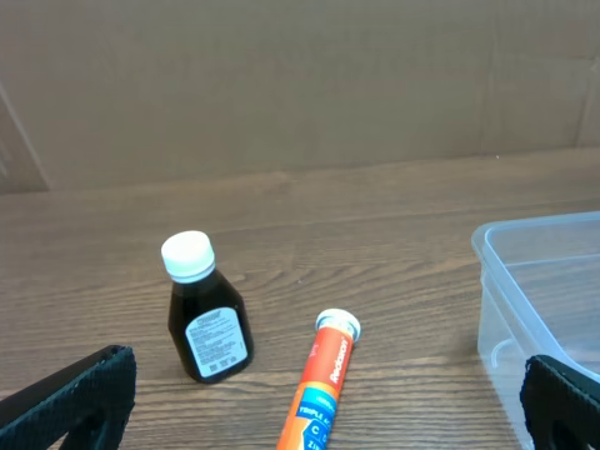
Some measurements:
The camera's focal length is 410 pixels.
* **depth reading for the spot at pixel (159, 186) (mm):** 624
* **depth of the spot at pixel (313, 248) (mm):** 435
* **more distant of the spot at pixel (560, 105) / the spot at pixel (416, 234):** spot at pixel (560, 105)
